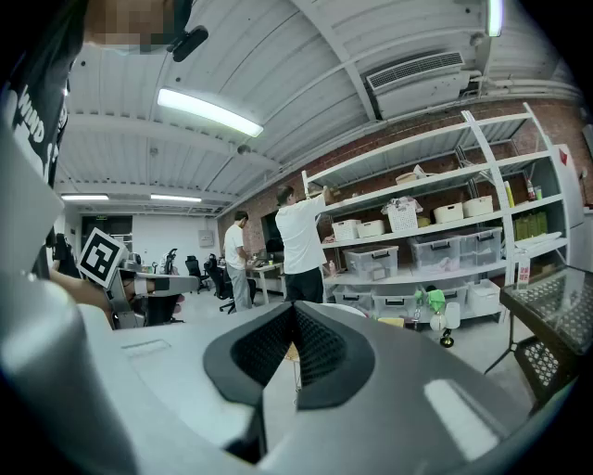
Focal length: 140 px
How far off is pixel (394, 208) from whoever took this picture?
1085 millimeters
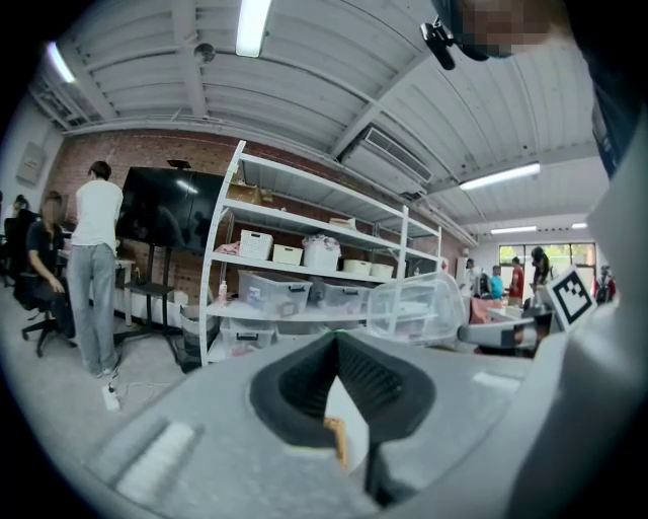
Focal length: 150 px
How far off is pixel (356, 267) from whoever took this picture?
1567 millimeters
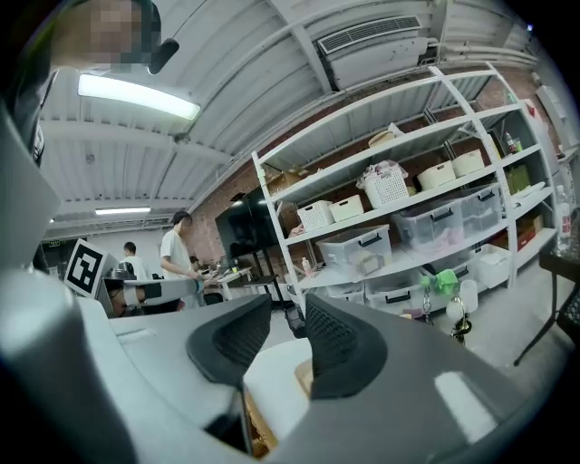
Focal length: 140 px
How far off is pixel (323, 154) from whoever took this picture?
1472 millimeters
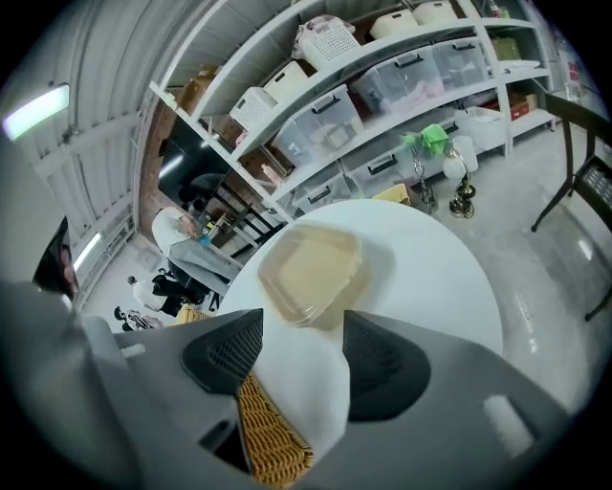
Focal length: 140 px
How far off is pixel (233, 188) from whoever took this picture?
1712 millimeters
